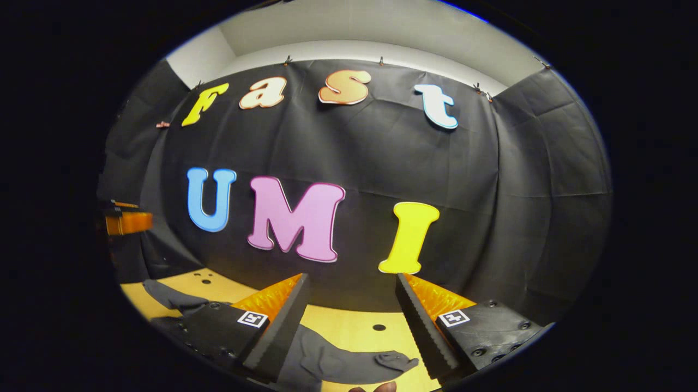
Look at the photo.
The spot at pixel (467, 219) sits 54.2 centimetres from the camera.
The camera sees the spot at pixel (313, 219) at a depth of 56.6 centimetres.
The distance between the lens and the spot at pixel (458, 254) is 54.4 centimetres.
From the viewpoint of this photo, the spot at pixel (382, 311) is 61.3 centimetres away.
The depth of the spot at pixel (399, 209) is 54.6 centimetres.
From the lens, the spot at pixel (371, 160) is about 55.9 centimetres away.
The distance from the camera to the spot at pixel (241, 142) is 57.3 centimetres.
